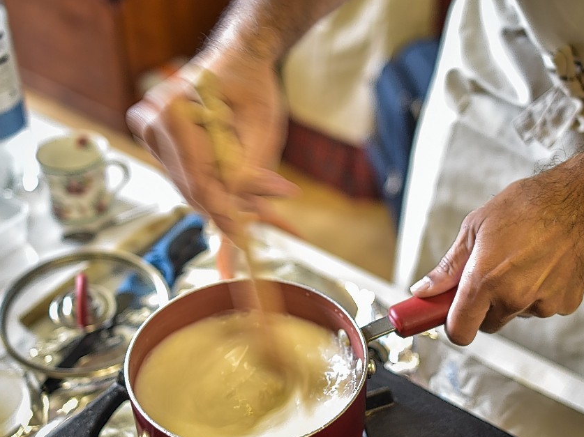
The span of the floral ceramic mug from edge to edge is 0.08 m.
